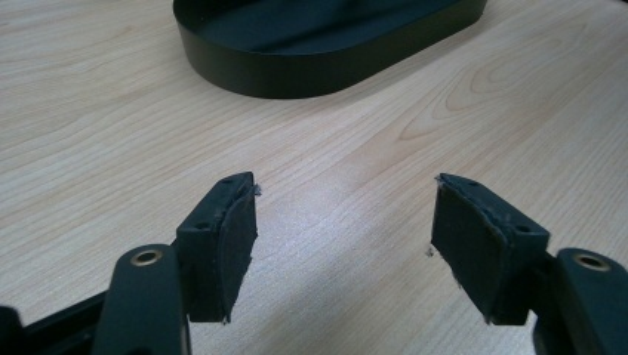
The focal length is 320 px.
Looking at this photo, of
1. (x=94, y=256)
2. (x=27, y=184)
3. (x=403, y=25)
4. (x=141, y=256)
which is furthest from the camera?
(x=403, y=25)

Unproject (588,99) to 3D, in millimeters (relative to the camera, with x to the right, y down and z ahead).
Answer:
(188, -53, 217)

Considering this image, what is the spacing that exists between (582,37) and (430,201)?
9.79 inches

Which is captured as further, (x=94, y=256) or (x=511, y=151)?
(x=511, y=151)

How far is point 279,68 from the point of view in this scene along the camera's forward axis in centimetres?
18.9

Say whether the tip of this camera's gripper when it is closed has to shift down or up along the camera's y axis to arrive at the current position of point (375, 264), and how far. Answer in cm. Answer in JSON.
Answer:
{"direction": "down", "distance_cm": 3.0}

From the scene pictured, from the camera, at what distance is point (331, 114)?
198 mm

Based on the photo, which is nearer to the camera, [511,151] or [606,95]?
[511,151]

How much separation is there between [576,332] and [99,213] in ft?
0.554

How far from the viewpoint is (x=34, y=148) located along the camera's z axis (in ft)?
0.554

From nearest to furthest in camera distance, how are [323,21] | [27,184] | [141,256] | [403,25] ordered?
1. [141,256]
2. [27,184]
3. [403,25]
4. [323,21]

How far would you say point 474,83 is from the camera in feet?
0.739

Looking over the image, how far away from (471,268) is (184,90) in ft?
0.634

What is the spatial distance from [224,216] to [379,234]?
89mm

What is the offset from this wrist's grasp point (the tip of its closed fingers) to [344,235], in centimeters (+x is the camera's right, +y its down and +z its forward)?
(0.4, 2.0, 3.1)

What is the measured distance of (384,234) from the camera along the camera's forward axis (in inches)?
5.72

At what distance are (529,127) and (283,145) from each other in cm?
15.2

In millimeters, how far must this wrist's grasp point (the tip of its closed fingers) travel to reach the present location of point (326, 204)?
43

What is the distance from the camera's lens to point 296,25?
10.41 inches

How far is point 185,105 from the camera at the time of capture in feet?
0.647

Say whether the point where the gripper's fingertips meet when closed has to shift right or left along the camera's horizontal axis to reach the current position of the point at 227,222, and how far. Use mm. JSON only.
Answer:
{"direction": "left", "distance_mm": 30}

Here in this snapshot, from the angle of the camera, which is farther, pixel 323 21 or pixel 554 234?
pixel 323 21

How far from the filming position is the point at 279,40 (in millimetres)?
247

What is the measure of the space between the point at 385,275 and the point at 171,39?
0.767 ft

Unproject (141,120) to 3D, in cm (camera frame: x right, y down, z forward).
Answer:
(-10.0, -3.3, 18.7)

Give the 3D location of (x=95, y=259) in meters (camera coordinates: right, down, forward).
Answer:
(-0.090, 0.034, 0.131)

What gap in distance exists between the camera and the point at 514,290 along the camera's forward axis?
68 millimetres
